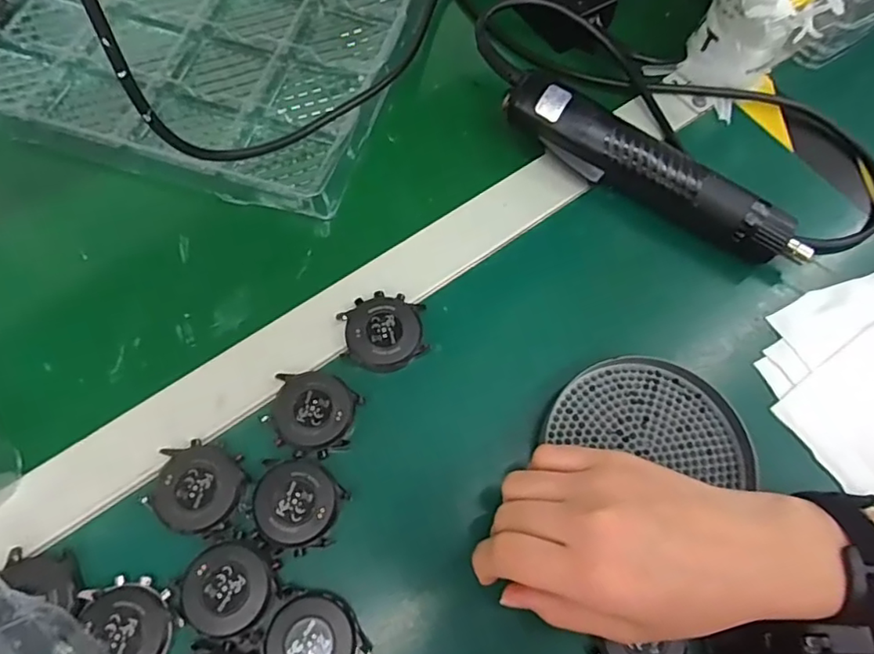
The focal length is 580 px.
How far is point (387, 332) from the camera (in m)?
0.341
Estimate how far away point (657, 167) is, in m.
0.363
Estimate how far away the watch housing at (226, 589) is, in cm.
28.8
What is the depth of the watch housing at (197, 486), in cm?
30.6
